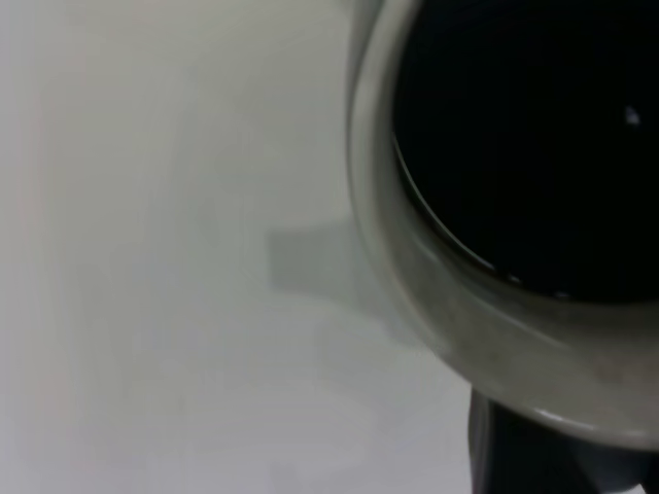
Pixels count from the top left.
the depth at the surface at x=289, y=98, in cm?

17.9 cm

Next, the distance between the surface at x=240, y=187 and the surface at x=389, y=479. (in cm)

12.6 cm

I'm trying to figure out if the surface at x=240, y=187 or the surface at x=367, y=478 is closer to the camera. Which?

The surface at x=240, y=187

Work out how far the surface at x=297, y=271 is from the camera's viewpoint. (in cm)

20.5 cm

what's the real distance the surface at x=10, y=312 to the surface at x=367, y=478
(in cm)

14.6 cm

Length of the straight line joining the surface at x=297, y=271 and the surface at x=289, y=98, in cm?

5.6 cm

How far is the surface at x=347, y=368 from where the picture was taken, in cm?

22.0 cm

